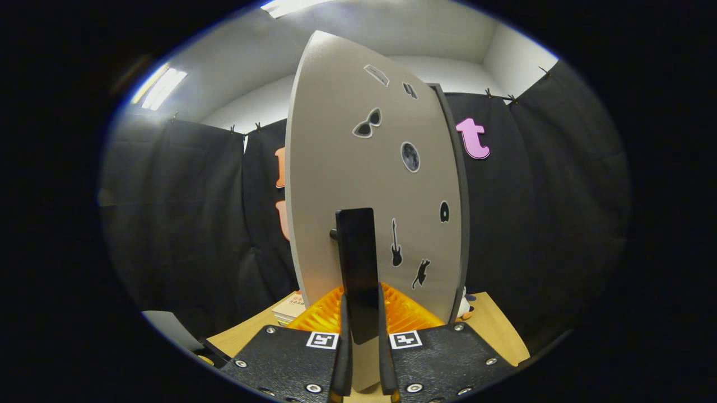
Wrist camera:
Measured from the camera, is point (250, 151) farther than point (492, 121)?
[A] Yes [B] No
A
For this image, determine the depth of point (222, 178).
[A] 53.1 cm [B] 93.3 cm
B
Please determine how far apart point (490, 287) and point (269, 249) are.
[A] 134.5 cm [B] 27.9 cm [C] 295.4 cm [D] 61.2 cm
A
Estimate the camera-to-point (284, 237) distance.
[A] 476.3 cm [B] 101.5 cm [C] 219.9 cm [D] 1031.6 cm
B
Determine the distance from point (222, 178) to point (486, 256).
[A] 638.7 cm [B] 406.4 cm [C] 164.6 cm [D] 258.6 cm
C
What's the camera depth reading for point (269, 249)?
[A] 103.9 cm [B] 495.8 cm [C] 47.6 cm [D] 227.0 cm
A
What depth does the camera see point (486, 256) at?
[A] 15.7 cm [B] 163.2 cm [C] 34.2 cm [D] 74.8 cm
D
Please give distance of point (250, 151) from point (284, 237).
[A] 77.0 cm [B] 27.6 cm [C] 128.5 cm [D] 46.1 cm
A
